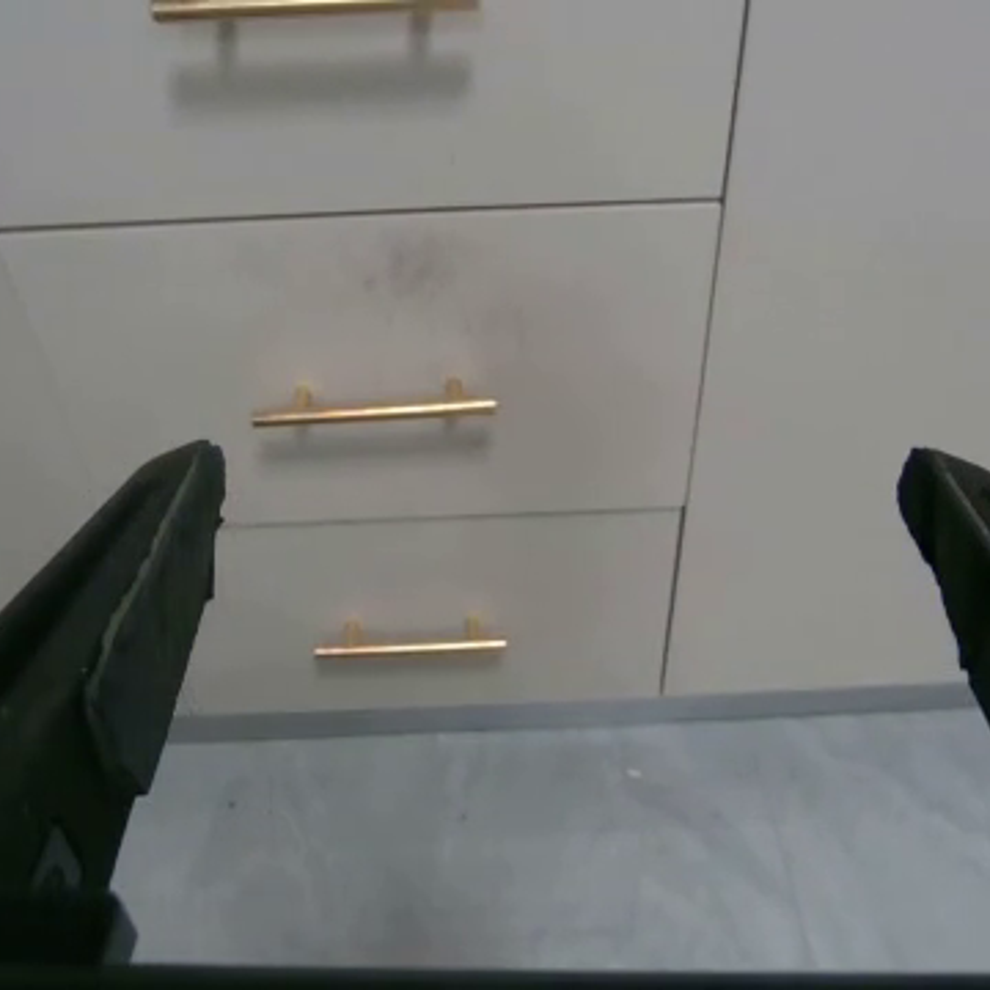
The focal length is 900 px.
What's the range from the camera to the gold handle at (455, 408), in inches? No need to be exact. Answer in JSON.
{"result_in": 22}
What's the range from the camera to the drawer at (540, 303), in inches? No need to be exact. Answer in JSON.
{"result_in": 21}
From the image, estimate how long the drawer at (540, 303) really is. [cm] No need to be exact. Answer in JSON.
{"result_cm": 40}
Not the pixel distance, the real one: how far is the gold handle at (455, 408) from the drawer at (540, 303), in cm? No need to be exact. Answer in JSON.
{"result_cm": 8}
